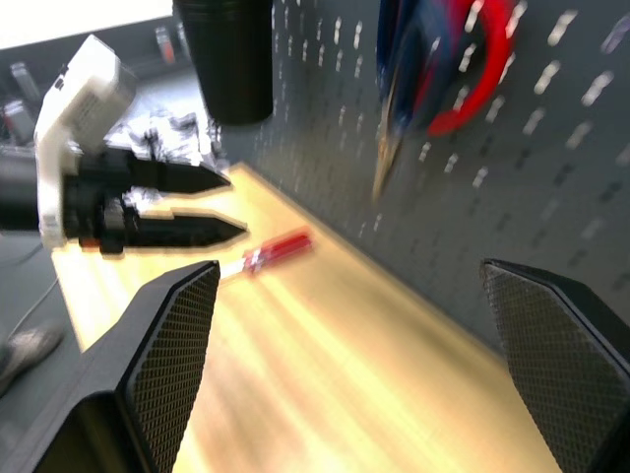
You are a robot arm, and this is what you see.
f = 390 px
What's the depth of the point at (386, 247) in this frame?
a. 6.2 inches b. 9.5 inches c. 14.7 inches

c

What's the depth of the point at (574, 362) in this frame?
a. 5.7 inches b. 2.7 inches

b

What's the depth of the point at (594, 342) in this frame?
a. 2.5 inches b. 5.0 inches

a

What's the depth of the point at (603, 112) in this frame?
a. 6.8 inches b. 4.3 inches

a

